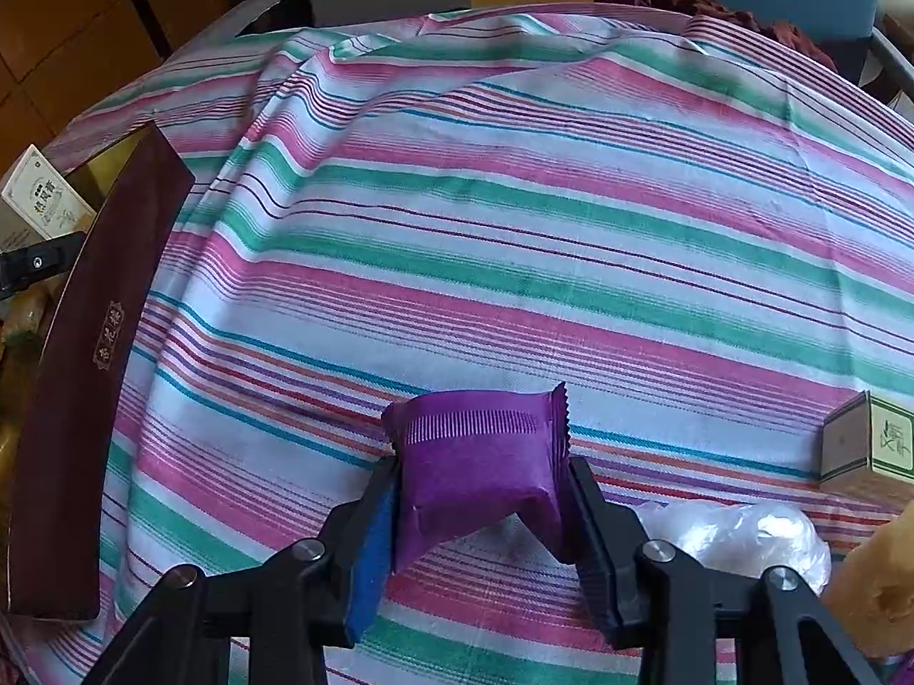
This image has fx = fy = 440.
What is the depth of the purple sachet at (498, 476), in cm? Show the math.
Physical span ≈ 4.2 cm
Edges: (401, 484), (568, 472)
Span in pixels = sqrt((568 - 401)^2 + (484 - 472)^2) = 167 px
Depth = focal length * physical span / span in pixels = 440 * 4.2 / 167 = 11.1 cm
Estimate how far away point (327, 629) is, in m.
0.062
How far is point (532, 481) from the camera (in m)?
0.099
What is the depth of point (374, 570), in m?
0.084
